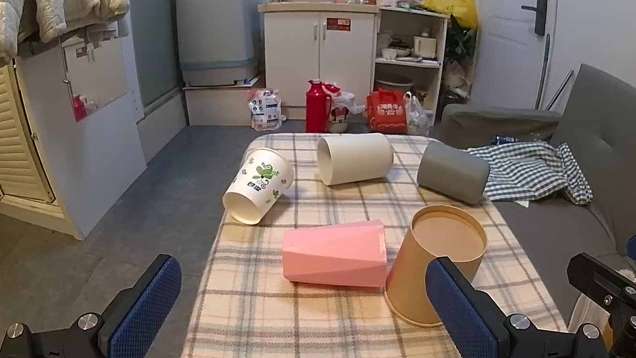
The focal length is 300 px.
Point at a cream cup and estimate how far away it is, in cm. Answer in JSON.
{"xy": [355, 158], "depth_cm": 41.8}
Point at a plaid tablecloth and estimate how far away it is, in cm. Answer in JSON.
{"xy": [338, 350], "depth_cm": 22.7}
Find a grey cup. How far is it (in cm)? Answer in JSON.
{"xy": [451, 170], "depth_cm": 39.2}
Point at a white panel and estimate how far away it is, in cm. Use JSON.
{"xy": [97, 152], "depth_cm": 109.5}
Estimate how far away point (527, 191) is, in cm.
72.9
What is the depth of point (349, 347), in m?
0.230
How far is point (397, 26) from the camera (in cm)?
186.4
